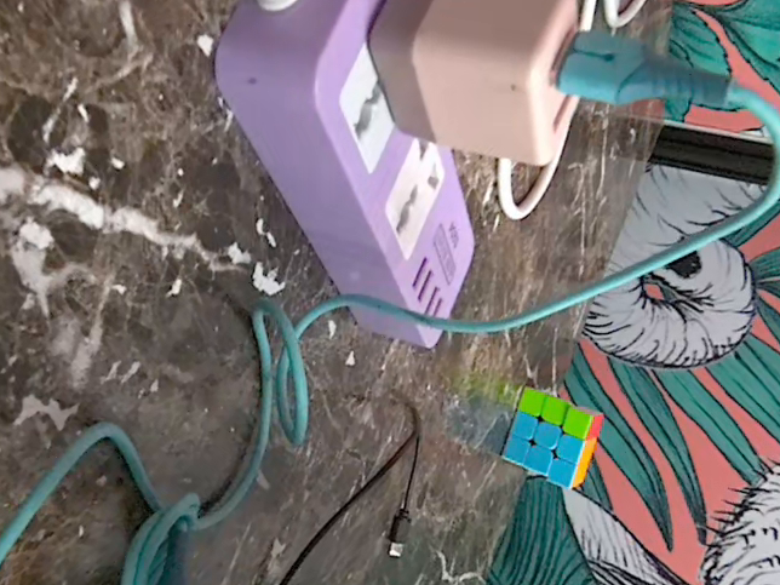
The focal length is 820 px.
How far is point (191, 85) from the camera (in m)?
0.21
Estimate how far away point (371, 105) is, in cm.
22.5
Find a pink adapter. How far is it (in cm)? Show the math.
Position in the image: (477, 63)
Endpoints: (369, 45), (554, 77)
Apparent span = sqrt((554 - 369)^2 + (77 - 45)^2) = 188 px
Physical span: about 4.7 cm
Depth = focal length * physical span / apparent span = 820 * 4.7 / 188 = 20.5 cm
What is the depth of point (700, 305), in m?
0.84
